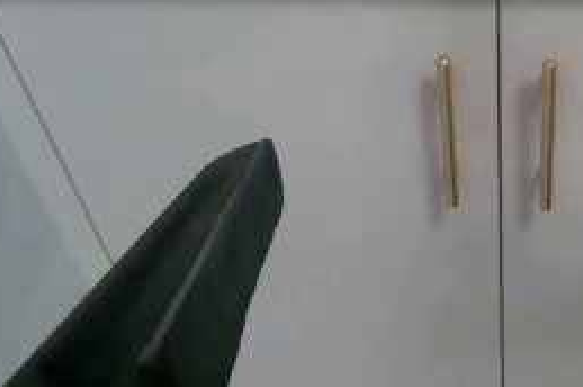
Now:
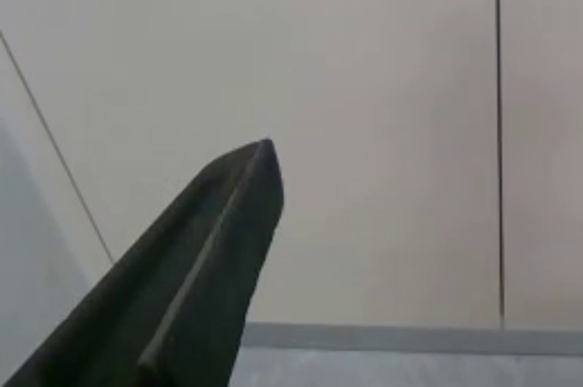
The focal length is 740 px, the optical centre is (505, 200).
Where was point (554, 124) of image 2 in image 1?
[547, 318]
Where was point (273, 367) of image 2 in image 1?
out of view
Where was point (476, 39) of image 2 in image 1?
[484, 264]
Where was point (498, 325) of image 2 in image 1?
out of view
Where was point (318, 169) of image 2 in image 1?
[356, 344]
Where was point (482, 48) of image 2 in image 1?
[489, 270]
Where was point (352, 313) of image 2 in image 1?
out of view
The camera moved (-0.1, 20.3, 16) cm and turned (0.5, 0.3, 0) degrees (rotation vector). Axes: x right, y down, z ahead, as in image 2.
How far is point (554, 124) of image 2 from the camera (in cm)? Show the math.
Same point in image 1: (547, 318)
Lens distortion: small
Without the rotation = (547, 318) rotated by (-0.5, -0.3, 0) degrees = (543, 325)
Parallax in y = 325 - 124 = 201 px
Pixels from centre = 325 - 200 = 125 px
Depth = (focal length * move down - pixels from centre * move ahead) / parallax = (740 * 20.3 - 125 * 16) / 201 = (15022 - 2000) / 201 = 13022 / 201 = 64.8 cm
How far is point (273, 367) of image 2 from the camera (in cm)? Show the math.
Same point in image 1: out of view, so can't triangulate
Estimated depth: about 93.7 cm
